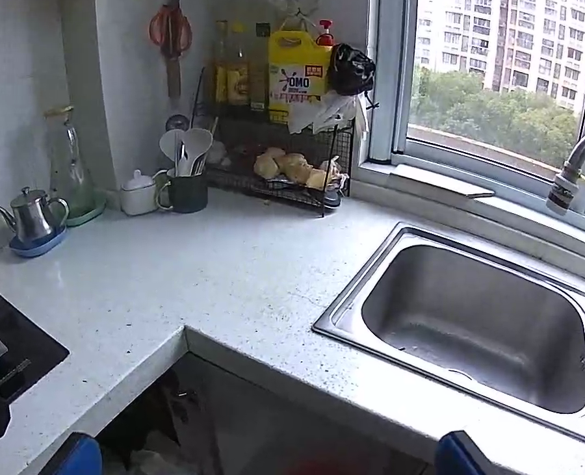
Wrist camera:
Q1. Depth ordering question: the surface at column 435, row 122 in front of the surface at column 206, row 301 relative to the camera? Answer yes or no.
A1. No

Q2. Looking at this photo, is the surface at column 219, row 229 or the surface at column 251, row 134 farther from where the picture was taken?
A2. The surface at column 251, row 134

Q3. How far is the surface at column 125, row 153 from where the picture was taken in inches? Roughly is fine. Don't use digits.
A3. Thirty-two inches

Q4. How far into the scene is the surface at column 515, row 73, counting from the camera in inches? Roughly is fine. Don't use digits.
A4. Twenty-nine inches

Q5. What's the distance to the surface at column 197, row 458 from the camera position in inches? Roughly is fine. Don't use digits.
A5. Twenty-eight inches

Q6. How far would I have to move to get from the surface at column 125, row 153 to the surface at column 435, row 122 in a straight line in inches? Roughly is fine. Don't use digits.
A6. Twenty-eight inches

